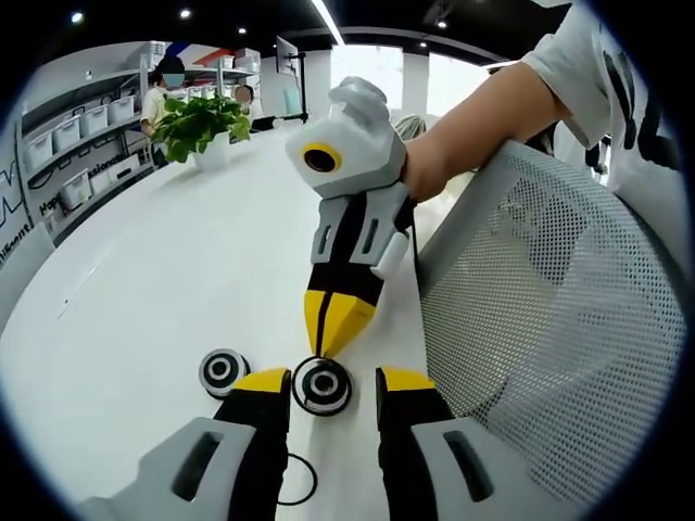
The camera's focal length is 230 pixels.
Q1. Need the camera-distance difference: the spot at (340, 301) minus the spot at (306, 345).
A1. -4.2 cm

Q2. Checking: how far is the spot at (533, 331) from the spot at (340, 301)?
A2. 15.5 cm

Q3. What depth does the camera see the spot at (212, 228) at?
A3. 34.6 cm

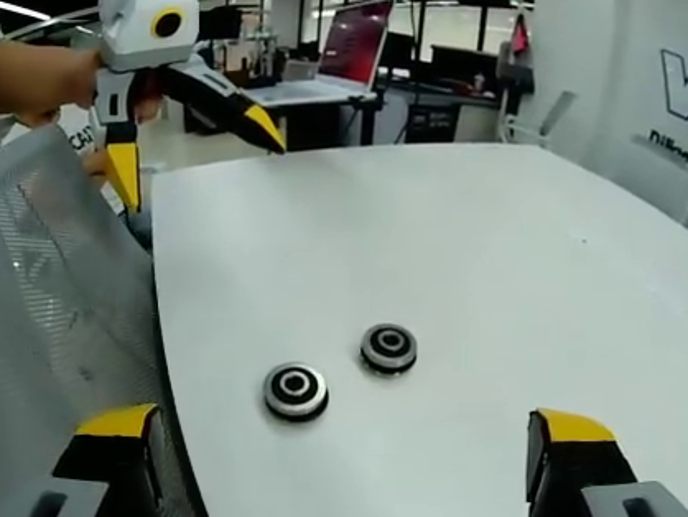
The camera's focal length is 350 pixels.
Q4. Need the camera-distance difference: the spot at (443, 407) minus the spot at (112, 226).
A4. -6.9 cm

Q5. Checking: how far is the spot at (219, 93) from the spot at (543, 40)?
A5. 269.2 cm

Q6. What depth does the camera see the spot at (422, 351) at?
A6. 27.8 cm

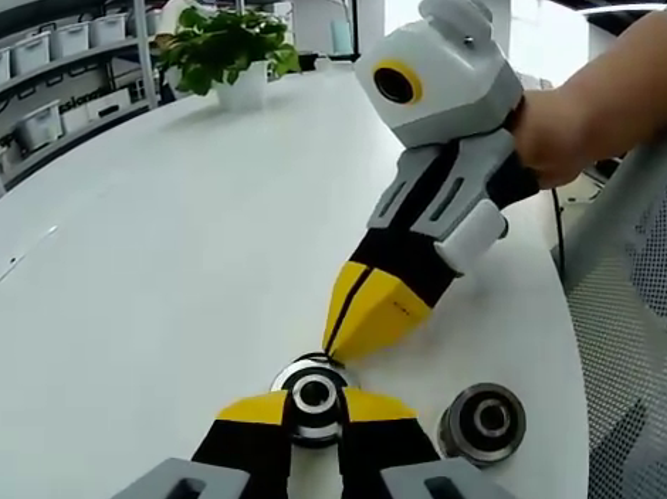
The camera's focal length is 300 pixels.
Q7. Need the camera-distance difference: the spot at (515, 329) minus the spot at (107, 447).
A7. 6.7 cm

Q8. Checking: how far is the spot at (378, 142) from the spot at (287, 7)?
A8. 485.3 cm

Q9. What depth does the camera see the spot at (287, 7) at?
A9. 355.0 cm

